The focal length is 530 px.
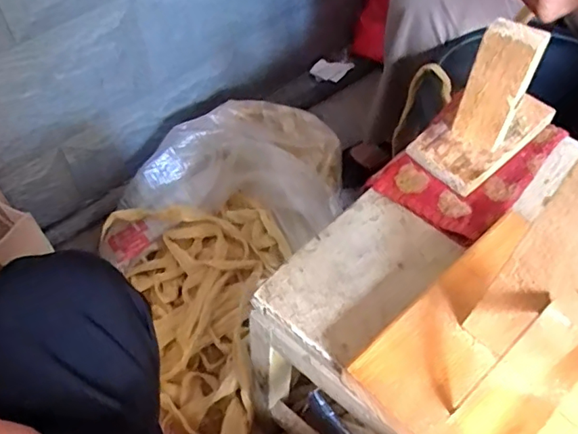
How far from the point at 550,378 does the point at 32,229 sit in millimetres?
625

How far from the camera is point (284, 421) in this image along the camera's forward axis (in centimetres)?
63.0

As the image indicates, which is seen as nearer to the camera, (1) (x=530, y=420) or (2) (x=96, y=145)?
(1) (x=530, y=420)

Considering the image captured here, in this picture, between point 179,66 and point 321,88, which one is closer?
point 179,66

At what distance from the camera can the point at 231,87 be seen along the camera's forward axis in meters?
1.114

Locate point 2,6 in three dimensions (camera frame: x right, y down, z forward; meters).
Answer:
(-0.381, -0.280, 0.677)

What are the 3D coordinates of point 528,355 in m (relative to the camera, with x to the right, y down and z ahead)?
(0.156, 0.090, 0.356)

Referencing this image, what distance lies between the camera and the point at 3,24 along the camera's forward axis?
2.289 feet

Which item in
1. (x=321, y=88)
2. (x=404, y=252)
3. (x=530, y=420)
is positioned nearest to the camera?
(x=530, y=420)

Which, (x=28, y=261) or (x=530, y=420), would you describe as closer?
(x=530, y=420)

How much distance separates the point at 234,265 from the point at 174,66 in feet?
1.334

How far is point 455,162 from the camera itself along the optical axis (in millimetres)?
508

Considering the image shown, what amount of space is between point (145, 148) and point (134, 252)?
276 millimetres

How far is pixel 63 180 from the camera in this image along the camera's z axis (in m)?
0.930

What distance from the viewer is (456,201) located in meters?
0.489

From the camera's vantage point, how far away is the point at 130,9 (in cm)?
83.0

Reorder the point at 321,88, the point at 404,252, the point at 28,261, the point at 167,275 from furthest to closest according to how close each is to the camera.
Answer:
1. the point at 321,88
2. the point at 167,275
3. the point at 404,252
4. the point at 28,261

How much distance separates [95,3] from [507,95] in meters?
0.601

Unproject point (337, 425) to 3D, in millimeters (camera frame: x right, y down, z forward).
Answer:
(55, 240, 610)

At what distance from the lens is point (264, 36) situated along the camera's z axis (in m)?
1.076

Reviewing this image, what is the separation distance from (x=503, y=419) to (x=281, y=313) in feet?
0.557

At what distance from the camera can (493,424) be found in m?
0.354

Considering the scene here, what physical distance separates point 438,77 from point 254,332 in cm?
47.4
